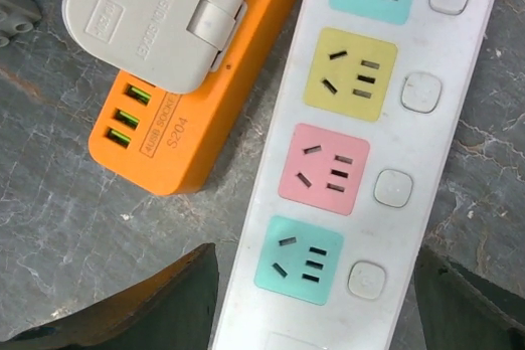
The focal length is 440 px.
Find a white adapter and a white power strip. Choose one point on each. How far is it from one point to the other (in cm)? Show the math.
White adapter: pixel (149, 10), depth ~ 15.9 cm
White power strip: pixel (395, 14), depth ~ 18.1 cm
Difference in the image plane ~ 9.5 cm
Depth difference = 18.1 - 15.9 = 2.2 cm
Distance = sqrt(difference in the image plane**2 + depth difference**2) = sqrt(9.5**2 + 2.2**2) = 9.8 cm
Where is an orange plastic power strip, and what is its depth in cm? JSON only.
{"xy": [161, 130], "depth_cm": 19.5}
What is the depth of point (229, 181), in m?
0.226
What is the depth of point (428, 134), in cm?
18.4
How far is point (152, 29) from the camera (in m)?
0.162
